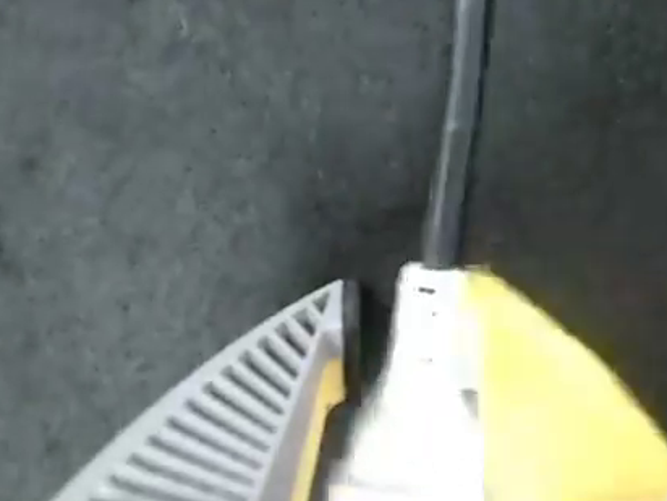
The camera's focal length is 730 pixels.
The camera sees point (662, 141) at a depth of 11.6 cm.
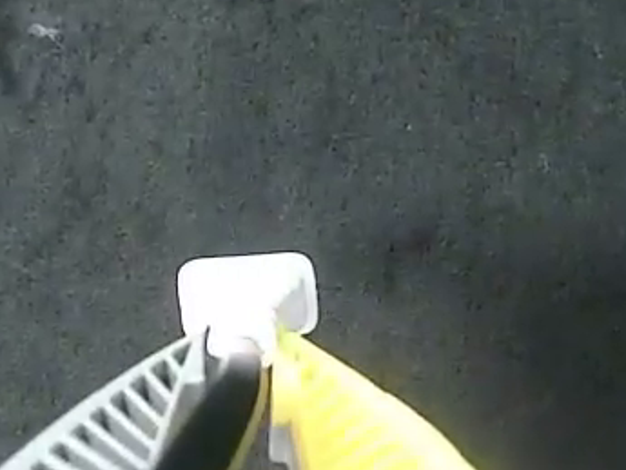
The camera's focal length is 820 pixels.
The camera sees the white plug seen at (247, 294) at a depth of 14.1 cm.
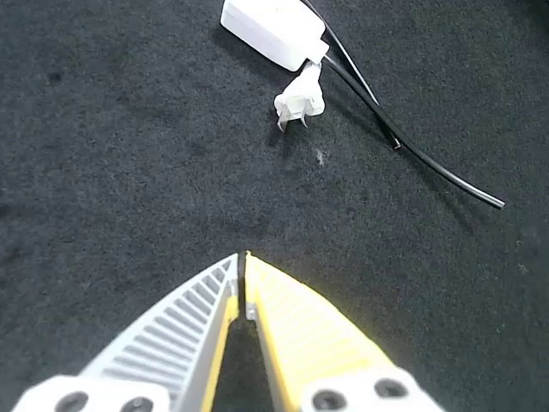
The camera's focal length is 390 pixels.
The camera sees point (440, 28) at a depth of 27.9 cm.
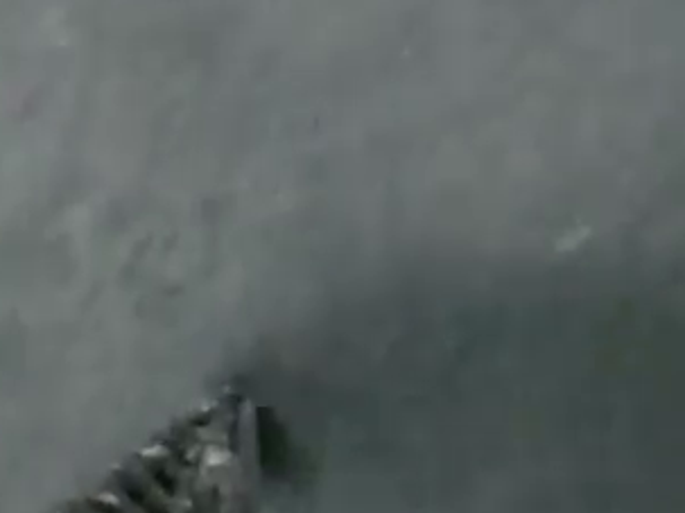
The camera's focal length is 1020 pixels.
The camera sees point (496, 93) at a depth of 11.1 cm.
